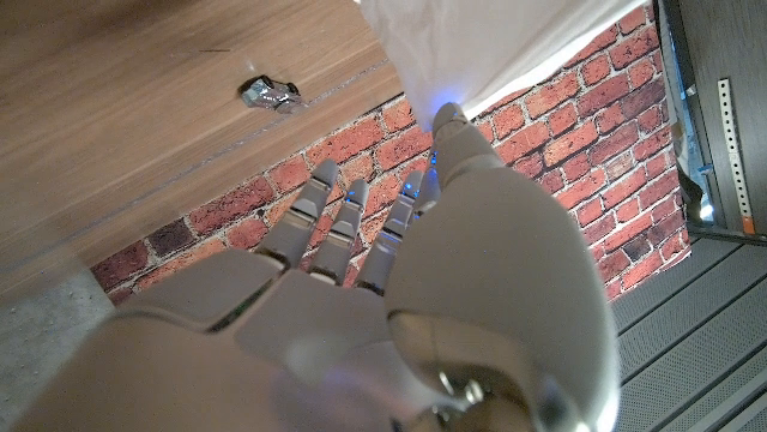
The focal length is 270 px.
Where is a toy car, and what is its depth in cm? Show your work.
Location: (270, 93)
Edges: (269, 108), (274, 80)
Size in pixels = sqrt((274 - 269)^2 + (108 - 80)^2) = 28 px
Physical size: about 2.6 cm
Depth = focal length * physical size / size in pixels = 270 * 2.6 / 28 = 25.1 cm
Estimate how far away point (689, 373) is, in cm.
117.3
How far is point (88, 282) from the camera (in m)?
0.58
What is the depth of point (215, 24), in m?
0.16
